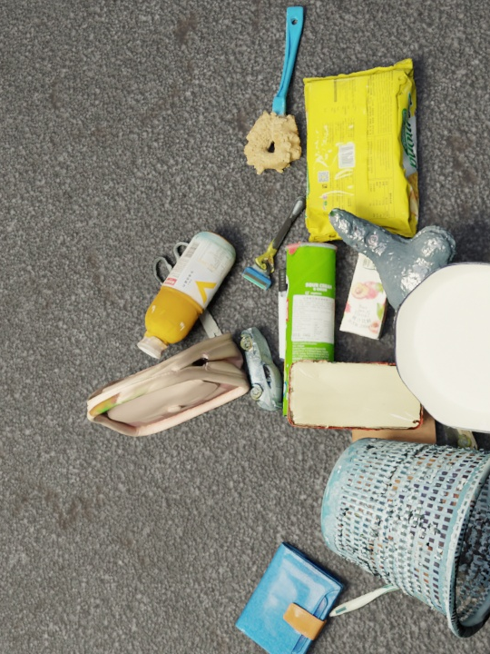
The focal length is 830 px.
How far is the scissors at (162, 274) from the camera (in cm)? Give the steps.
Edge pixels: (176, 242), (210, 337)
Real size across the view ≈ 14.6 cm
Apparent size = √((210 − 176)² + (337 − 242)²) = 101 px
Distance from the camera = focal length × real size ÷ apparent size = 830 × 14.6 ÷ 101 = 120.0 cm
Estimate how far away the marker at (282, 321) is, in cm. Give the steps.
Edge pixels: (283, 290), (281, 360)
Real size across the view ≈ 9.7 cm
Apparent size = √((283 − 281)² + (360 − 290)²) = 70 px
Distance from the camera = focal length × real size ÷ apparent size = 830 × 9.7 ÷ 70 = 115.0 cm
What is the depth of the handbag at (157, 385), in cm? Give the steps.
Edge pixels: (90, 420), (241, 351)
Real size across the view ≈ 21.6 cm
Apparent size = √((241 − 90)² + (420 − 351)²) = 166 px
Distance from the camera = focal length × real size ÷ apparent size = 830 × 21.6 ÷ 166 = 108.0 cm
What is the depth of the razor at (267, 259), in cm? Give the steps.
Edge pixels: (305, 200), (245, 279)
Real size across the view ≈ 14.0 cm
Apparent size = √((305 − 245)² + (279 − 200)²) = 99 px
Distance from the camera = focal length × real size ÷ apparent size = 830 × 14.0 ÷ 99 = 117.4 cm
